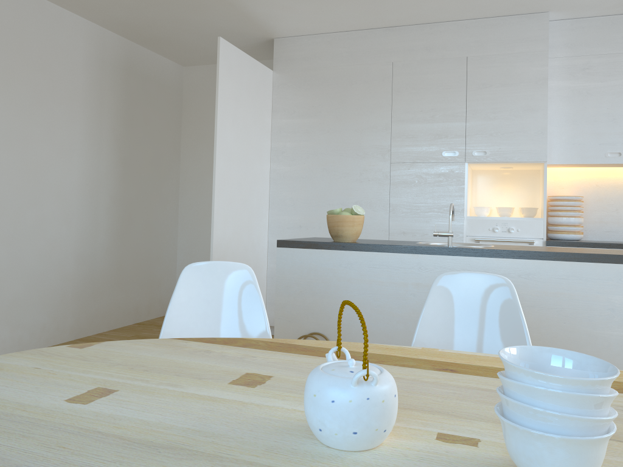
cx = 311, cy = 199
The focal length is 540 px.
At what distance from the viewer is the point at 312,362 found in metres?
1.28

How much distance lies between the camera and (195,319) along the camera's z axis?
1934 millimetres

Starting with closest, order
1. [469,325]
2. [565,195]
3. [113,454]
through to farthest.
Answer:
[113,454], [469,325], [565,195]

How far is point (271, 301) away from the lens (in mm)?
4808

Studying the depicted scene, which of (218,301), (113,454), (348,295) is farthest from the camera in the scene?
(348,295)

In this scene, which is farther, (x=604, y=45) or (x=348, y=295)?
(x=604, y=45)

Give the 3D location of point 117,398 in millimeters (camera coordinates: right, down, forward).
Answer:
(-359, 368, 994)

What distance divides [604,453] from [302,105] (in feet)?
14.0

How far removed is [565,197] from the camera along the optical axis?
4.31 metres

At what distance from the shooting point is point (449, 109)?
171 inches

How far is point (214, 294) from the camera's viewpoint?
6.48 feet

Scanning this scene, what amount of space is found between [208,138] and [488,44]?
3.00 metres

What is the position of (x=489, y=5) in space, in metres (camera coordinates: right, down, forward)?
(1.34, -1.46, 4.04)

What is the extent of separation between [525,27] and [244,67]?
2224 mm

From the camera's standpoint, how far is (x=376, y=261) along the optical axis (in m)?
2.67

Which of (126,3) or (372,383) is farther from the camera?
(126,3)

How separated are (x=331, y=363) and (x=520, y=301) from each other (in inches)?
71.8

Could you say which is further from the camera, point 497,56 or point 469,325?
point 497,56

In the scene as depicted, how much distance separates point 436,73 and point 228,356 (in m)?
3.60

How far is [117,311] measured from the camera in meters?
4.98

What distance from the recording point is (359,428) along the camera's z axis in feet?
2.54

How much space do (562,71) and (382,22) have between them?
1.48 m

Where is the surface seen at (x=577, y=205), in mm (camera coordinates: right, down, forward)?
(2134, 50, 4317)
